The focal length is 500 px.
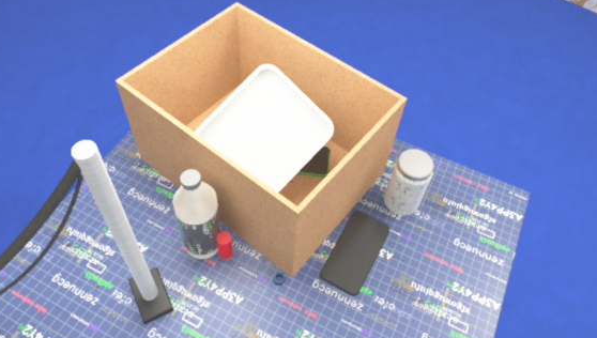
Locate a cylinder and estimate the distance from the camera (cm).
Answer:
[224, 245], 86.7 cm

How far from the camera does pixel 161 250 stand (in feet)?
2.991

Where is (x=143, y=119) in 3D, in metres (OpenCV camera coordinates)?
(-0.270, -0.087, 0.876)

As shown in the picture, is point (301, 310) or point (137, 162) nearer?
point (301, 310)

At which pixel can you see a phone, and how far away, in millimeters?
(354,252), 919 millimeters

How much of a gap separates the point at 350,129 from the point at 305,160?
144 mm

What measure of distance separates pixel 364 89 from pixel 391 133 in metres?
0.093

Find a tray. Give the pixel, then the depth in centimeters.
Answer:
[268,127], 93.6 centimeters

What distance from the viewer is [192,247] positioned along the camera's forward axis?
0.876 meters

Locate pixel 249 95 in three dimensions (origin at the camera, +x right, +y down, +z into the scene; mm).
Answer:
(-91, -138, 933)

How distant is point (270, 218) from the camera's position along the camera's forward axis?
792 millimetres

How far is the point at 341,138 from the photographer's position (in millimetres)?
1044

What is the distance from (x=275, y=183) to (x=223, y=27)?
33.2cm

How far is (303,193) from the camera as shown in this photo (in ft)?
3.264

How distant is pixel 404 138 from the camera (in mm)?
2107

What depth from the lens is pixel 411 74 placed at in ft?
7.674

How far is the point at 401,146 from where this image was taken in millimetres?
1081

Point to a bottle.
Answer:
(197,215)

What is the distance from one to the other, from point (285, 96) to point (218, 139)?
14.7 cm
